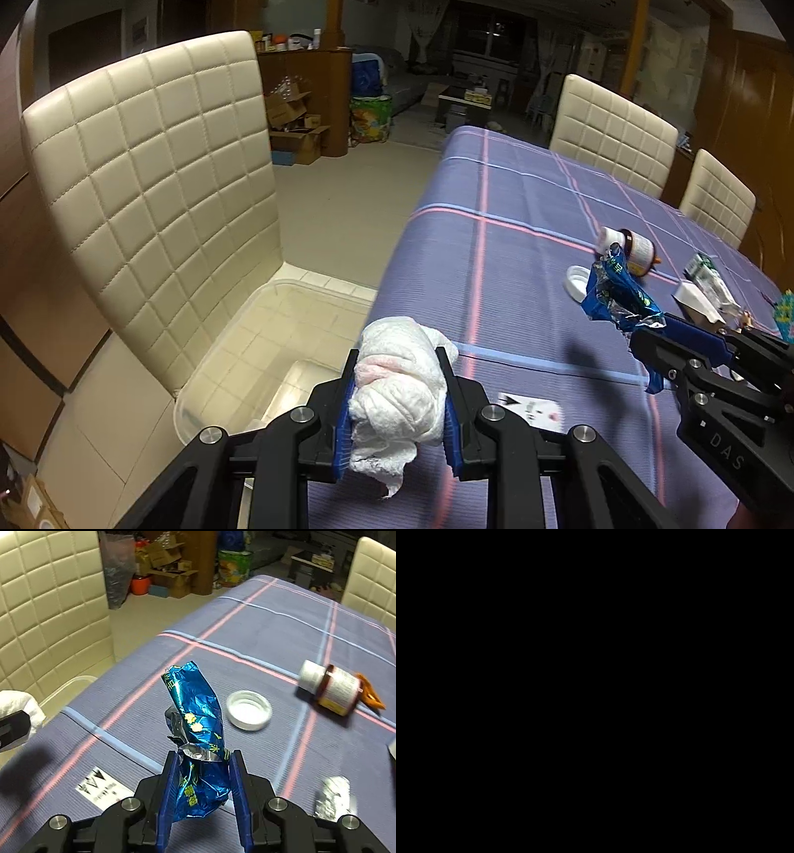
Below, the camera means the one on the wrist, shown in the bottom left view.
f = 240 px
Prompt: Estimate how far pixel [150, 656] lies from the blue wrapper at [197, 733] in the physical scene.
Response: 18.2 cm

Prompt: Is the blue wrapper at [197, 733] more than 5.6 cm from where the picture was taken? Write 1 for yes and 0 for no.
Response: 1

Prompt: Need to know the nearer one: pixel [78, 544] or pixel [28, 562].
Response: Pixel [28, 562]

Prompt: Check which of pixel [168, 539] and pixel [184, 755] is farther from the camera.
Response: Pixel [168, 539]

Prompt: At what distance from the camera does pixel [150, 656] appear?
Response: 28.1 cm

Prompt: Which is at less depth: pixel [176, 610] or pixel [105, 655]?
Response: Pixel [105, 655]

